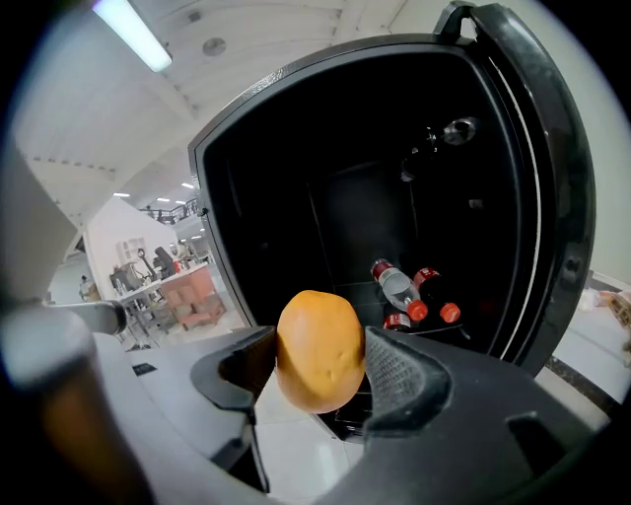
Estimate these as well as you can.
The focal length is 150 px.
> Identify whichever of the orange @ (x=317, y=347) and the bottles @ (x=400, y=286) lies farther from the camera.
The bottles.
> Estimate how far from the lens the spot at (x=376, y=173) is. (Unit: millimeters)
Approx. 358 mm.
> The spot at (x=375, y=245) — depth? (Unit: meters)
Approx. 0.423 m.
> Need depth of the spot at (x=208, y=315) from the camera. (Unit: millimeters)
Approx. 1777 mm.
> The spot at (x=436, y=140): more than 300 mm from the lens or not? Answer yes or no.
No.
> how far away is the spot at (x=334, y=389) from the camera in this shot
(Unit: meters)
Approx. 0.083 m.
